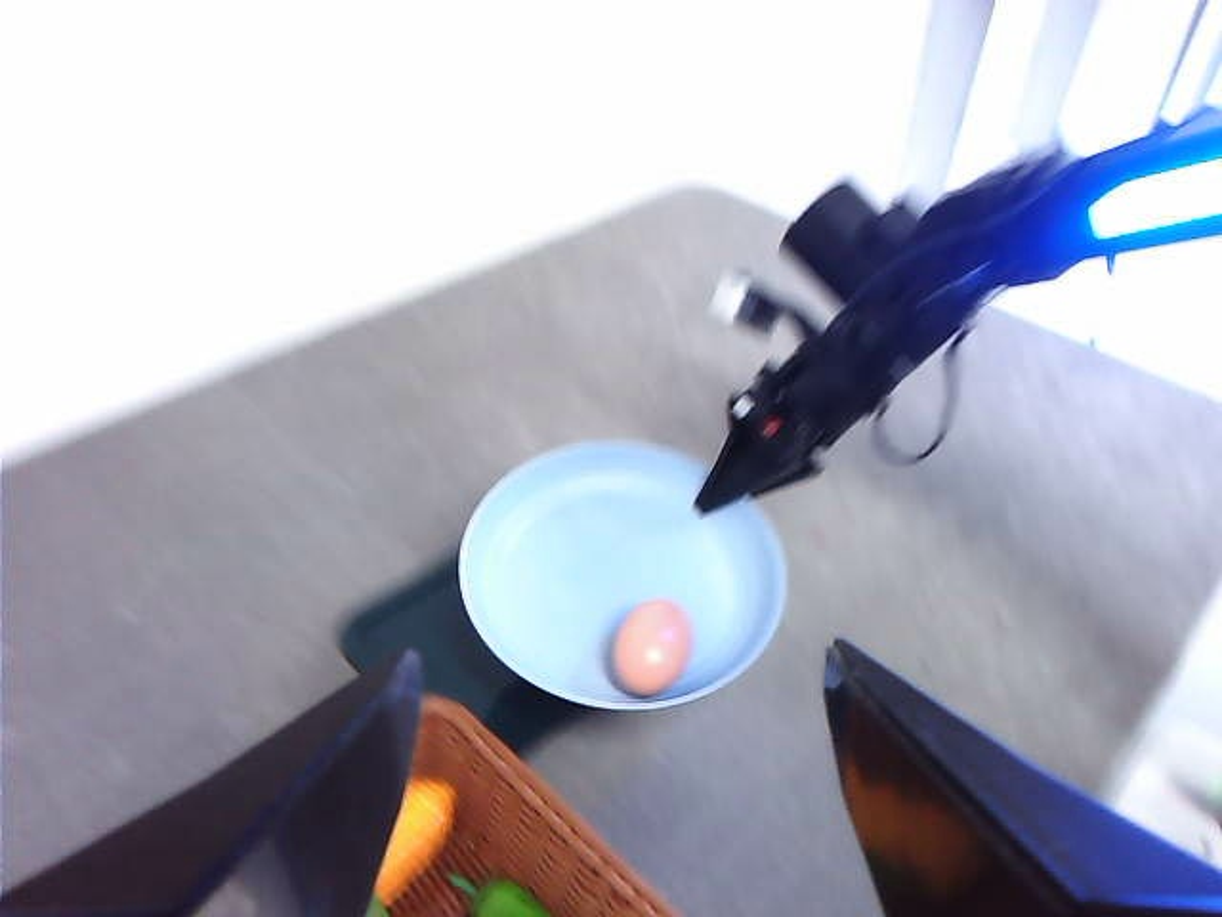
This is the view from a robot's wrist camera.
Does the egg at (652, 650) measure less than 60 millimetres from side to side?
yes

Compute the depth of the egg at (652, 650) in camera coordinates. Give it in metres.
Depth: 0.549 metres.

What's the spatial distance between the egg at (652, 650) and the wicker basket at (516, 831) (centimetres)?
I get 13.4 centimetres.

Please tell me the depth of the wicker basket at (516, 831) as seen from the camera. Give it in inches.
Its depth is about 18.6 inches.

